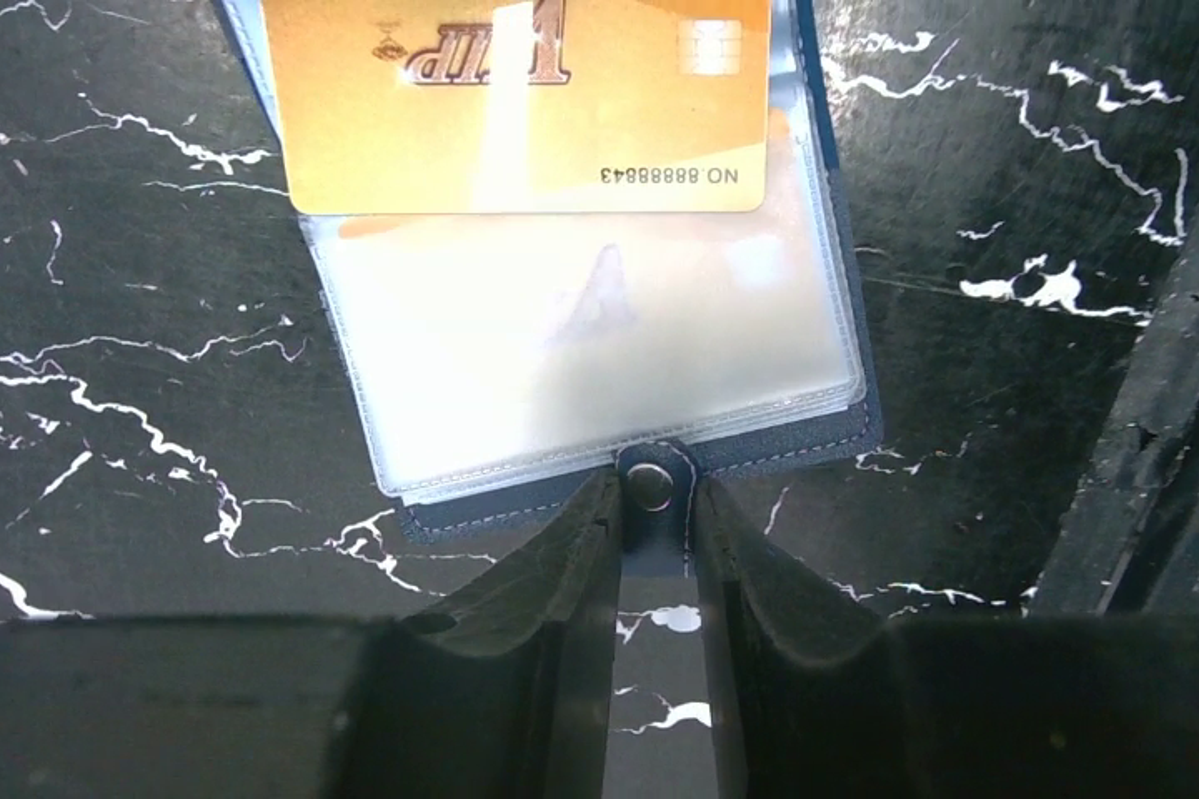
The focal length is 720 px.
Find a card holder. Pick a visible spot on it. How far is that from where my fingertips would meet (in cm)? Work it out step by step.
Where the fingertips would meet: at (654, 492), depth ≈ 14.9 cm
Card holder: at (676, 333), depth ≈ 13.3 cm
Ahead = object depth - fingertip depth = 13.3 - 14.9 = -1.6 cm
Right of the fingertips ≈ 0.4 cm
Down from the fingertips ≈ -3.1 cm
Straight-line distance = sqrt(ahead^2 + right^2 + down^2) = sqrt((-1.6)^2 + 0.4^2 + (-3.1)^2) = 3.5 cm
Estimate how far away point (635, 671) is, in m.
0.193
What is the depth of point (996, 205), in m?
0.148
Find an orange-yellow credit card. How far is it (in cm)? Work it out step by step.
Pixel: (470, 107)
Opposite edges: (280, 107), (766, 107)
Span in pixels = 766 - 280 = 486 px
Actual span ≈ 8.2 cm
Distance from the camera = focal length * actual span / span in pixels = 720 * 8.2 / 486 = 12.1 cm
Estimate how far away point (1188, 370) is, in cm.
17.4
